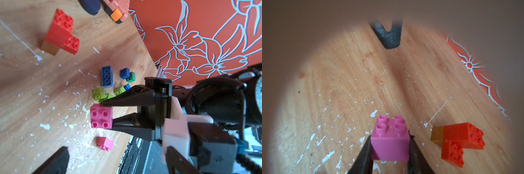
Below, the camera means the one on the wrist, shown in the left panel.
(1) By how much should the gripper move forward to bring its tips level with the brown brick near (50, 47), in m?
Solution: roughly 0.192m
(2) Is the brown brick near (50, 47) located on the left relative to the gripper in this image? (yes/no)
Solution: yes
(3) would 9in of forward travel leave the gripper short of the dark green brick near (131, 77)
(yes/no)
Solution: yes
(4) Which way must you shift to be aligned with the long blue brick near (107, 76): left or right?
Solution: left
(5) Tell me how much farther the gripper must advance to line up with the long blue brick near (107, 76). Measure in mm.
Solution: roughly 272mm
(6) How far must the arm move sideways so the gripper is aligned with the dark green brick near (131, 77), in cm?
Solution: right: 5.8cm
